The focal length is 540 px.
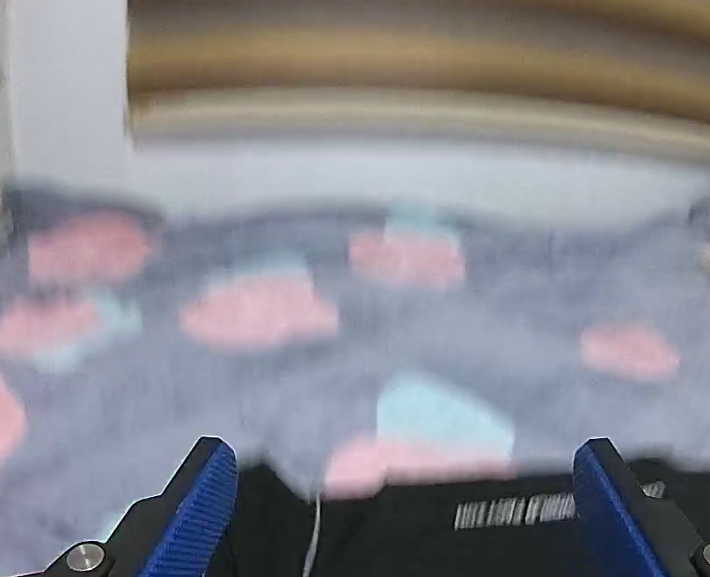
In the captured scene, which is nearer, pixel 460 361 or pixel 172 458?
pixel 172 458

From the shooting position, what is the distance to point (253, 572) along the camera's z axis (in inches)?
12.66

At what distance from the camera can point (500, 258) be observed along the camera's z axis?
0.983 m

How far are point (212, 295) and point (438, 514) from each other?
575mm

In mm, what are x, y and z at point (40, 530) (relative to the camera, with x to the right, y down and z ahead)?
(-293, 217, 398)

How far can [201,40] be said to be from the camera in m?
0.919

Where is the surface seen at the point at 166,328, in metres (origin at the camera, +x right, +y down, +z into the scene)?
(-0.271, 0.056, 0.744)

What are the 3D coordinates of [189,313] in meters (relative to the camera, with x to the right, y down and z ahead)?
(-0.248, 0.037, 0.785)

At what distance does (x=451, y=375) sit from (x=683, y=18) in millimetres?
911

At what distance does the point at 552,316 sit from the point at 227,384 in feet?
1.657

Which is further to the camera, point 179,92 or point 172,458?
point 179,92

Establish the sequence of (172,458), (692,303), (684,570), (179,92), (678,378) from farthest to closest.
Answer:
(179,92) > (692,303) > (678,378) > (172,458) > (684,570)

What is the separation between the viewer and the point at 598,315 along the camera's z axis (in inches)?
31.91

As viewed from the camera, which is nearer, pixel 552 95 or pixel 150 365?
pixel 150 365

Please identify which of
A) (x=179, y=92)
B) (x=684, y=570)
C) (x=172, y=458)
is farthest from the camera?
(x=179, y=92)

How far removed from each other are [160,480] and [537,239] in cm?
83.8

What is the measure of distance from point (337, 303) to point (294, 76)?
0.448 metres

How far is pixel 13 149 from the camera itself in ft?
3.309

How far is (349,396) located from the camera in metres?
0.624

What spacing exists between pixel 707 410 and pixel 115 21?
1.199 metres

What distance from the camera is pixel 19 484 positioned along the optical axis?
1.463 feet

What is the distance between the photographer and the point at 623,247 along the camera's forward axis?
3.282 ft

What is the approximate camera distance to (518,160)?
1.058m
